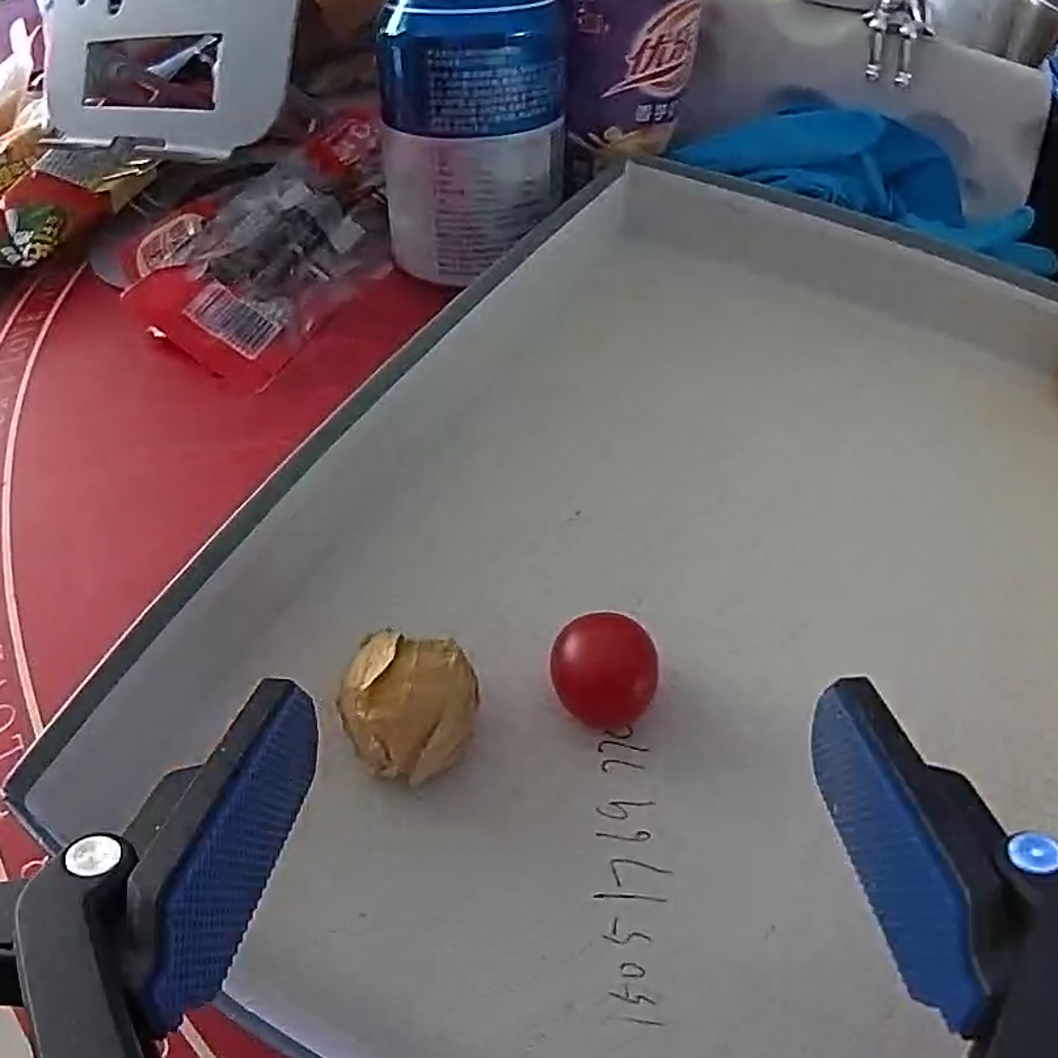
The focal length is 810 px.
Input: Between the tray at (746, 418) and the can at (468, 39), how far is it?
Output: 144 millimetres
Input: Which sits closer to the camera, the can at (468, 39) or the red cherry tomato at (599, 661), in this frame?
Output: the red cherry tomato
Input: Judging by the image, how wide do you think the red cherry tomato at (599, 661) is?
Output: 22 millimetres
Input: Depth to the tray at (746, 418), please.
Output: 234 millimetres
